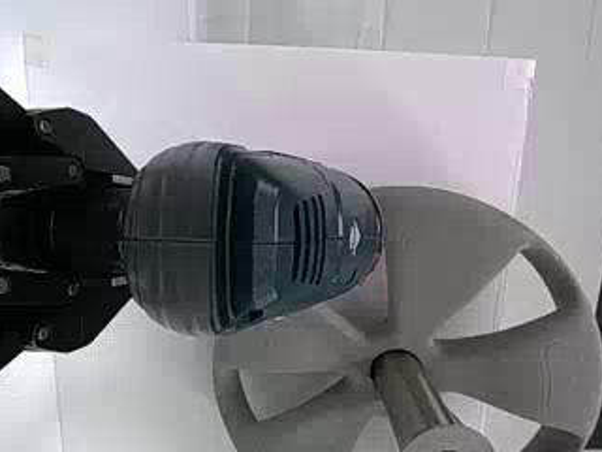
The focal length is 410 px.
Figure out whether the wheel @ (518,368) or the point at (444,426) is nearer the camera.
the point at (444,426)
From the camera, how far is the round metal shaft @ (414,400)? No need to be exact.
about 25 cm
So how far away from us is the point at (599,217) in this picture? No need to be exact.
about 96 cm
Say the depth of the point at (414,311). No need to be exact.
about 29 cm
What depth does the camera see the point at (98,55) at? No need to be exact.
about 32 cm
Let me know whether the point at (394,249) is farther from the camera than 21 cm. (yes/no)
yes
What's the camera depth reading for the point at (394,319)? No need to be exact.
about 30 cm
